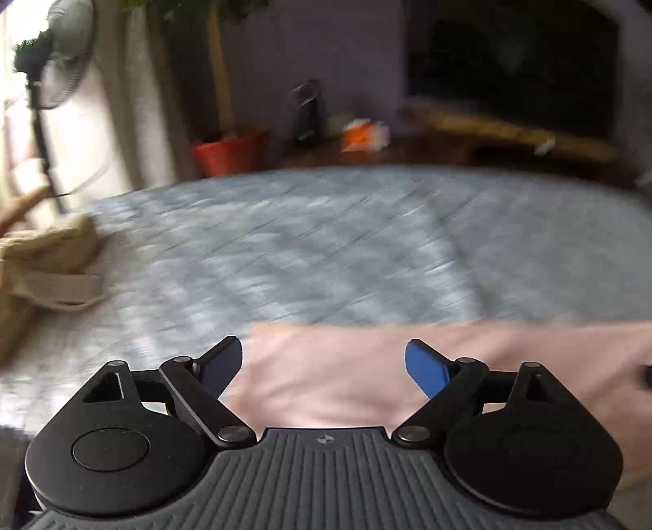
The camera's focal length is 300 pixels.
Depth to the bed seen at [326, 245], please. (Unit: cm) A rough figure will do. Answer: Somewhere near 30 centimetres.
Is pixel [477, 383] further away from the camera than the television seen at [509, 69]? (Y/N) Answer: N
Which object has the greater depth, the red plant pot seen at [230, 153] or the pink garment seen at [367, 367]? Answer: I think the red plant pot.
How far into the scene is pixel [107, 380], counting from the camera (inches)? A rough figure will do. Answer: I'd say 3 inches.
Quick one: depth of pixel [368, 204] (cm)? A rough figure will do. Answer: Around 36 centimetres.
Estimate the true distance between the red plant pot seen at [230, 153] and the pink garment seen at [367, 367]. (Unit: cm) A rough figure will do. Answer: It comes to 87 centimetres.
